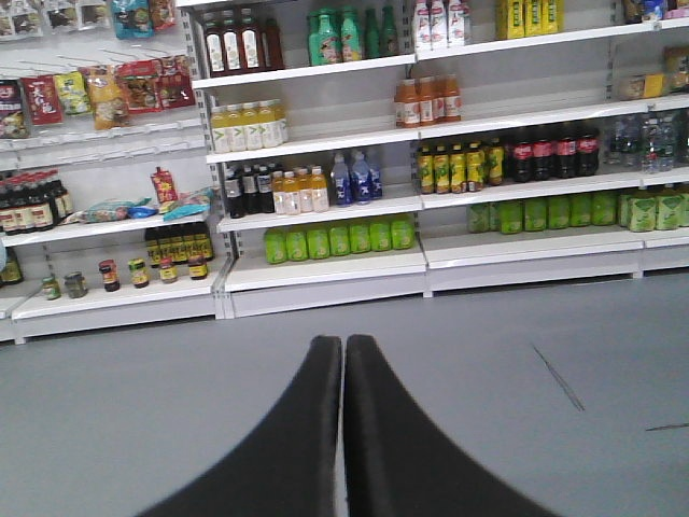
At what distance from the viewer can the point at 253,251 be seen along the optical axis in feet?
8.759

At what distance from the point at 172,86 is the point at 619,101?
6.407 feet

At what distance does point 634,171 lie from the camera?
230.0 cm

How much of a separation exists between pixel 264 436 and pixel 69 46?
2.725m

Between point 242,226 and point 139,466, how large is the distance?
3.497 ft

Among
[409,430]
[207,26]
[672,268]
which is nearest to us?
[409,430]

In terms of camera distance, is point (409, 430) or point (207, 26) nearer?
point (409, 430)

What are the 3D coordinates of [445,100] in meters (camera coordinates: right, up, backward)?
(0.444, 0.605, -2.266)

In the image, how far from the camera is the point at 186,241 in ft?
8.199

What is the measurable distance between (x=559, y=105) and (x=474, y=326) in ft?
3.688

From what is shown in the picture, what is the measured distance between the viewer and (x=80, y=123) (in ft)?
8.064

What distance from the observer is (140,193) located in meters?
2.600

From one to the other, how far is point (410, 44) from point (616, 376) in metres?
1.496

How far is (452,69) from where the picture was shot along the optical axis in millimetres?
2358

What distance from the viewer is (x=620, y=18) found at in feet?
7.362

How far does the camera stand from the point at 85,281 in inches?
95.85

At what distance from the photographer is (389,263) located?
7.655 ft

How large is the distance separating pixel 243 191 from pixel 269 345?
70.9 centimetres

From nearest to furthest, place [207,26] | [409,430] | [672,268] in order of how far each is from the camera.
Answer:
[409,430] < [207,26] < [672,268]

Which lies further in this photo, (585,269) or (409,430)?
(585,269)

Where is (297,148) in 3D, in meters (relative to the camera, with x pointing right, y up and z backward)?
(-0.178, 0.391, -2.195)

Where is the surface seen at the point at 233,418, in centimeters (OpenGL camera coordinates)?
(-33.6, -54.9, -167.4)
